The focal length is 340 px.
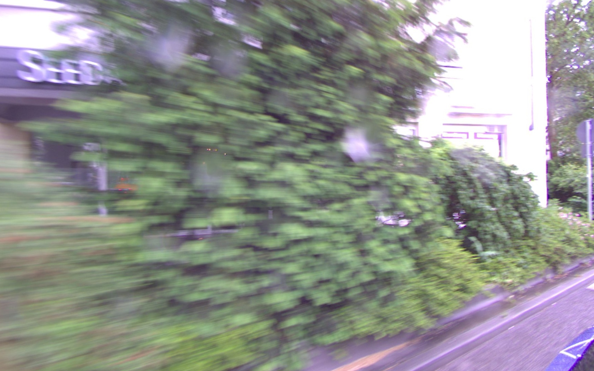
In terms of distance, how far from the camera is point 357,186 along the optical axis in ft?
9.57

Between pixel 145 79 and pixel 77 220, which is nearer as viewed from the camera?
pixel 77 220

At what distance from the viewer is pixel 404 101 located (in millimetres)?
3100

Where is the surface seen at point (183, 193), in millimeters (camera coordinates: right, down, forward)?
(-741, 50, 2213)

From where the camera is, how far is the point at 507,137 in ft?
35.0

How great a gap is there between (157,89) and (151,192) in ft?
2.13

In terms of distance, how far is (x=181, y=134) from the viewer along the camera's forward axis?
2.27 m

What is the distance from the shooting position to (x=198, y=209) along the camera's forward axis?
2145 millimetres

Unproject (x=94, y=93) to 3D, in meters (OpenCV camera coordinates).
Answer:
(-1.64, -0.72, 2.76)

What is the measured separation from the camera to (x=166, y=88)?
2.14 m

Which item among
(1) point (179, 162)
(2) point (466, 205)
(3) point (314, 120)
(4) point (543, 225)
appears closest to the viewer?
(1) point (179, 162)

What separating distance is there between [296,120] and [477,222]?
351 centimetres

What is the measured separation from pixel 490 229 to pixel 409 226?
1.67 m

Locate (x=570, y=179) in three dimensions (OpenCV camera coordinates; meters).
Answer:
(10.24, -0.23, 12.59)

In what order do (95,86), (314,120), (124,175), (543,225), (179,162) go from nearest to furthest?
(124,175), (179,162), (314,120), (95,86), (543,225)

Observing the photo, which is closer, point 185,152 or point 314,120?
point 185,152

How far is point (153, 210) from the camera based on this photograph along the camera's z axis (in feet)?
6.99

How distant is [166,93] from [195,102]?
189mm

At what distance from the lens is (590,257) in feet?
22.4

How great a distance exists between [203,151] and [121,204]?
58 cm

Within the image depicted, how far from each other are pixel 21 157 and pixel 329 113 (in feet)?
6.52

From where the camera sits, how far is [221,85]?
243 centimetres

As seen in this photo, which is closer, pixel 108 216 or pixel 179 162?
pixel 108 216
